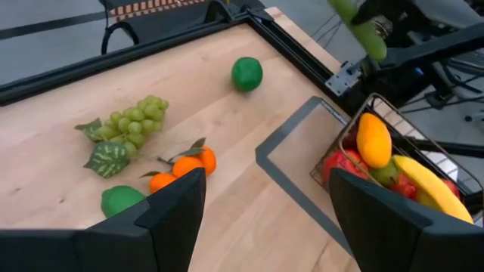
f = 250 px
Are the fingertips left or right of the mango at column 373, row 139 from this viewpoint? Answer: Left.
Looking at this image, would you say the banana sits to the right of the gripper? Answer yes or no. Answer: Yes.
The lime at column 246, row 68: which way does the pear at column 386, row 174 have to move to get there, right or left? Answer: Left.
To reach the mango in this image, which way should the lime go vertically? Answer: Down.
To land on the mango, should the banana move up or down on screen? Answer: Up.
